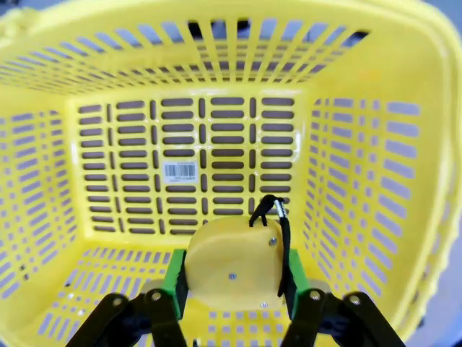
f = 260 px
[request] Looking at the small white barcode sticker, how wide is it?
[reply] 2.3 cm
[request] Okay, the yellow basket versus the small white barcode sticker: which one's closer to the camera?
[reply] The yellow basket
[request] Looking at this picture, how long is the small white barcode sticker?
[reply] 3.8 cm
